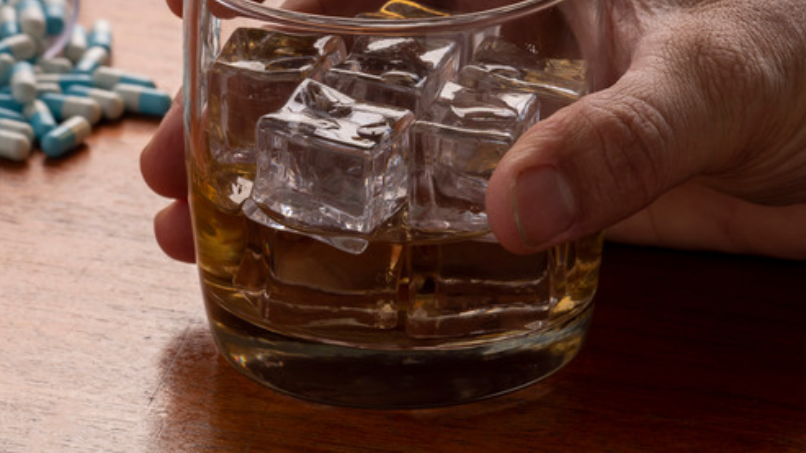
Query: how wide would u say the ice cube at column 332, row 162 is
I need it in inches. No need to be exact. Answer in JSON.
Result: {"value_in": 1}
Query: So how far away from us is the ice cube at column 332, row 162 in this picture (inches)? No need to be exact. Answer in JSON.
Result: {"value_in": 16}
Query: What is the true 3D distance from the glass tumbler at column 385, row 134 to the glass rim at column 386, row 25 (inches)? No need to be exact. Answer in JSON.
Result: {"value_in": 1}
